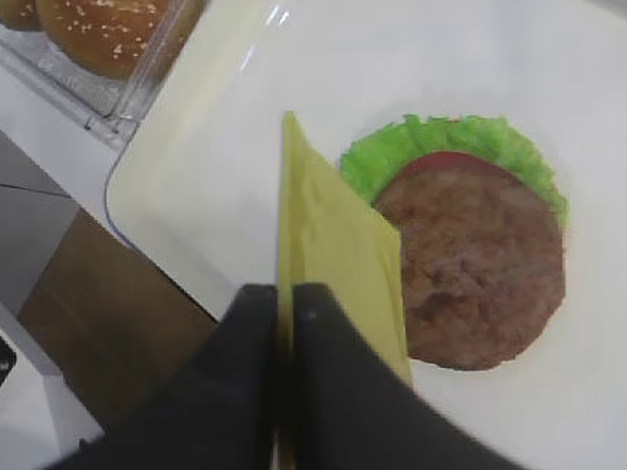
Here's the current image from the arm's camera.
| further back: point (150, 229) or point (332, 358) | point (150, 229) |
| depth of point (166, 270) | 40.1 centimetres |
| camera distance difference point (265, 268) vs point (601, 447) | 7.7 centimetres |
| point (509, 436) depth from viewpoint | 33.9 centimetres |
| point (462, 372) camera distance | 35.0 centimetres |
